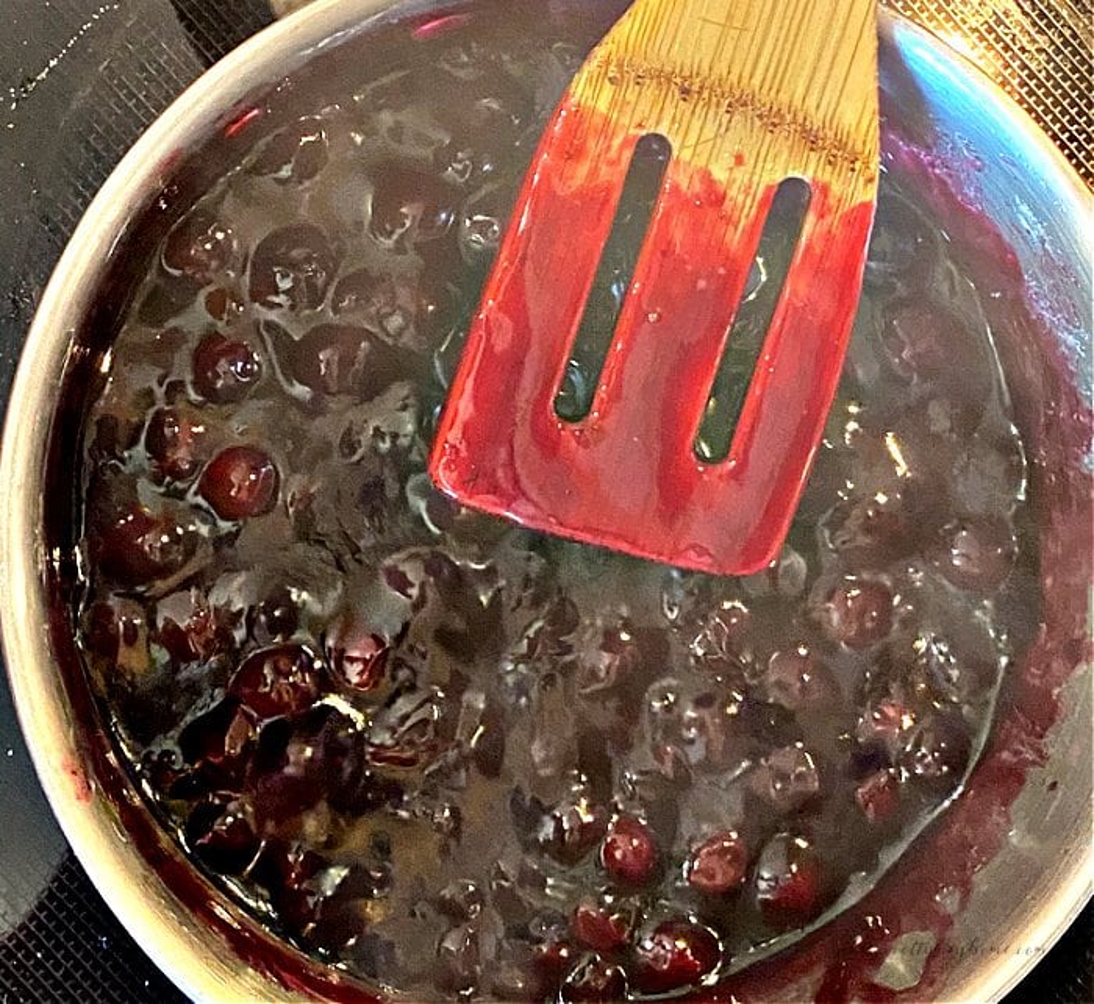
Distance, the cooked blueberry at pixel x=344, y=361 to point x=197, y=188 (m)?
0.035 metres

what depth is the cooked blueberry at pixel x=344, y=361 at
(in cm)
29.0 centimetres

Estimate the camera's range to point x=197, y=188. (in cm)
28.9 centimetres

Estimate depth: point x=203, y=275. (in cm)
29.1 centimetres

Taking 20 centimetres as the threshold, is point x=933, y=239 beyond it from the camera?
Yes

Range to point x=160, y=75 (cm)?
31.3 centimetres

